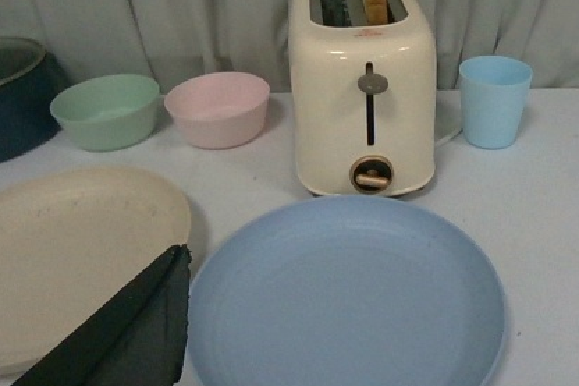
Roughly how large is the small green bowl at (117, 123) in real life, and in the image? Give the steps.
Physical span ≈ 10.7 cm
Opposite edges: (58, 123), (159, 103)
Span in the image = √((159 − 58)² + (123 − 103)²) = 103 px
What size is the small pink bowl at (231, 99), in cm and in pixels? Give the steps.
Physical span ≈ 11.1 cm
Opposite edges: (167, 110), (266, 110)
Span in the image = 266 − 167 = 99 px
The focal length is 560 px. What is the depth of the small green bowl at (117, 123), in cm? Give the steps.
Distance = focal length × physical span / span in the image = 560 × 10.7 / 103 = 58.2 cm
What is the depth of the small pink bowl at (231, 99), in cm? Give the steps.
Distance = focal length × physical span / span in the image = 560 × 11.1 / 99 = 62.8 cm
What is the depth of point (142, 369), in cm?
8.4
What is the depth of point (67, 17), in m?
0.66
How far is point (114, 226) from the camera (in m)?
0.50
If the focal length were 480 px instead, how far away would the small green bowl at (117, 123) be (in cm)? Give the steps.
Distance = focal length × physical span / span in the image = 480 × 10.7 / 103 = 49.9 cm
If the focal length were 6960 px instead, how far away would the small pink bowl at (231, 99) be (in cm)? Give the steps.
Distance = focal length × physical span / span in the image = 6960 × 11.1 / 99 = 780.4 cm
